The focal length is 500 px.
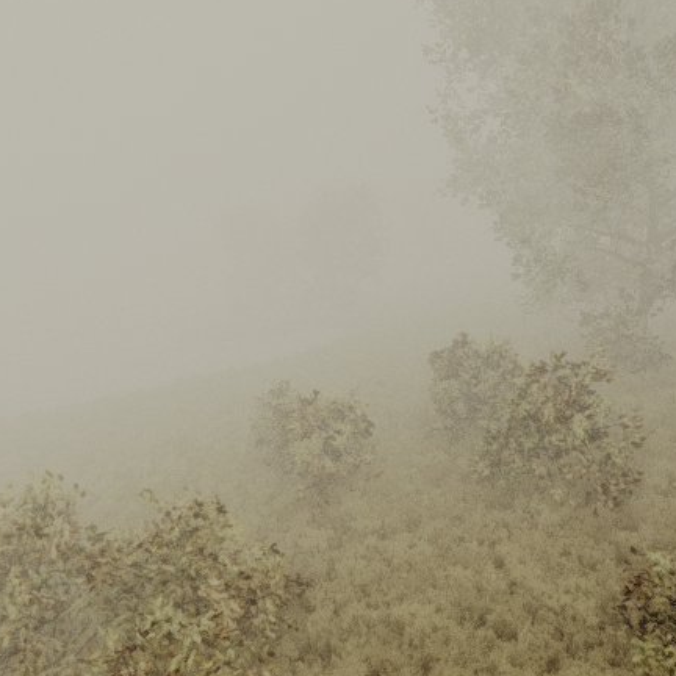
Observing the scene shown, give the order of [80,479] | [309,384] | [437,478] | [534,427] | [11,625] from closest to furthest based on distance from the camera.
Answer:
[11,625] < [534,427] < [437,478] < [80,479] < [309,384]

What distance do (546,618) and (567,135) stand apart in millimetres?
13071

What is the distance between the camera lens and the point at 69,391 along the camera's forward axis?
34858 millimetres

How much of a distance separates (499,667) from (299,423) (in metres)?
6.76

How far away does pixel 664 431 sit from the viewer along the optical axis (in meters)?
11.8

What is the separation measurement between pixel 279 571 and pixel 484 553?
12.1 ft

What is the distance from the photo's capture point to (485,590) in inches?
294

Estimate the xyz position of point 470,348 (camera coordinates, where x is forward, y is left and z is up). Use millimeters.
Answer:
(13667, -3630, -328)

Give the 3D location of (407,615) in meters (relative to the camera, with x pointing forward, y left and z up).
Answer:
(7.02, -1.03, -4.09)

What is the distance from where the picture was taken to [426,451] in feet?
42.5

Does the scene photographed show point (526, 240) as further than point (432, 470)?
Yes

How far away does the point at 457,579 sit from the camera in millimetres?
7825

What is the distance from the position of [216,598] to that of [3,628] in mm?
2772

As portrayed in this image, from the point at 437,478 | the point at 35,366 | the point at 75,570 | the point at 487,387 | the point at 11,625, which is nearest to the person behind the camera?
the point at 11,625

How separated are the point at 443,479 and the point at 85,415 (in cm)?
1976

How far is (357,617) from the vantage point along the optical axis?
24.4 feet

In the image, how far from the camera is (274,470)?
13.8 m

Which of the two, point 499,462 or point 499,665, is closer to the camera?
point 499,665

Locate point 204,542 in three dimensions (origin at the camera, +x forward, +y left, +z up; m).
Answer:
(7.17, 1.96, -3.02)

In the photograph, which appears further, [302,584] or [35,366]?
[35,366]
